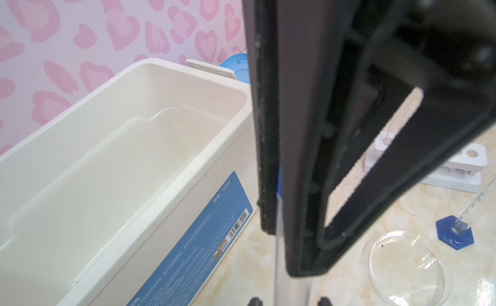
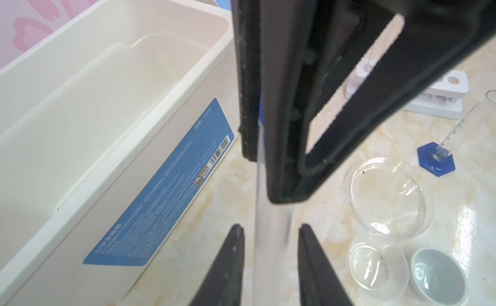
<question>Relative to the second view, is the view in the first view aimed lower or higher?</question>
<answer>Higher</answer>
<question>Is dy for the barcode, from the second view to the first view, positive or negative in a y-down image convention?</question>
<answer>Positive</answer>
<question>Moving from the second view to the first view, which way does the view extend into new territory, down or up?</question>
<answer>Up</answer>
